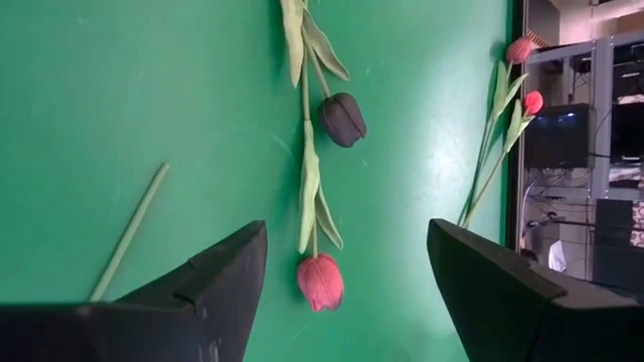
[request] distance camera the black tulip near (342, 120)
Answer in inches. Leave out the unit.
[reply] 10.9
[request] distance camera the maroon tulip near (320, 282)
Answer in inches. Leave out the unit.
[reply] 10.6
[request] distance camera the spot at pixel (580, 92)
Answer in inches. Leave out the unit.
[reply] 105.2
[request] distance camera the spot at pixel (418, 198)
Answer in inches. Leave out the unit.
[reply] 15.6
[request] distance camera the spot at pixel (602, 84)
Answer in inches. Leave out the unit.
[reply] 96.0
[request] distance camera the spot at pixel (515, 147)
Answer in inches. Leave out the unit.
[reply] 21.8
